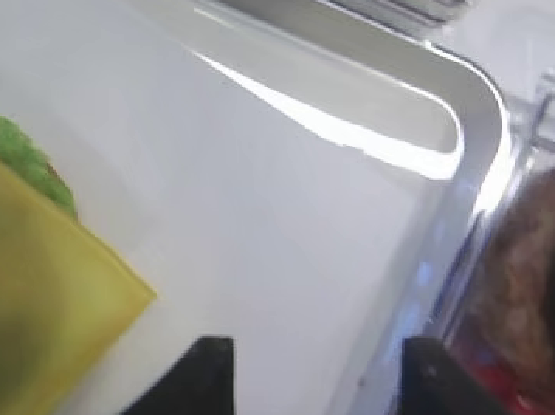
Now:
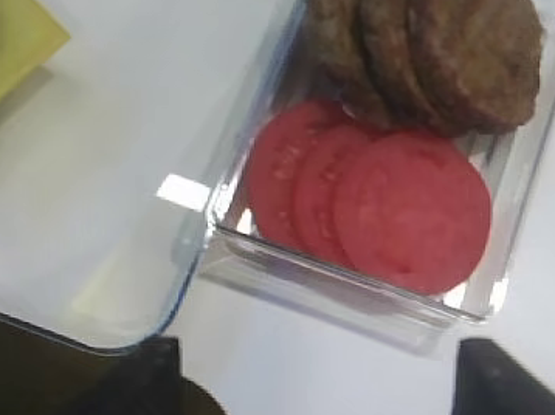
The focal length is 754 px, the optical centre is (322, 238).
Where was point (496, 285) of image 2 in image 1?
out of view
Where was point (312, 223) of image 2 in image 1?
out of view
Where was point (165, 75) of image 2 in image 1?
[267, 294]
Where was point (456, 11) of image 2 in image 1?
out of view
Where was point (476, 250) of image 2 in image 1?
out of view
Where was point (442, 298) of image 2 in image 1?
out of view
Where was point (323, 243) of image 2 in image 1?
out of view
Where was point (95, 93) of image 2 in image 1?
[177, 320]
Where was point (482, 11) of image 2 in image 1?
out of view
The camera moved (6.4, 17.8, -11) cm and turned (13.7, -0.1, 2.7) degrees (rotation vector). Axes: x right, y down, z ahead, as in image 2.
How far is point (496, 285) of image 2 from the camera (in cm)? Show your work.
In image 1: out of view, so can't triangulate
Estimated depth ≈ 37.8 cm
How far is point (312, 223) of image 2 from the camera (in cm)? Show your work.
In image 1: out of view, so can't triangulate
Estimated depth ≈ 35.2 cm
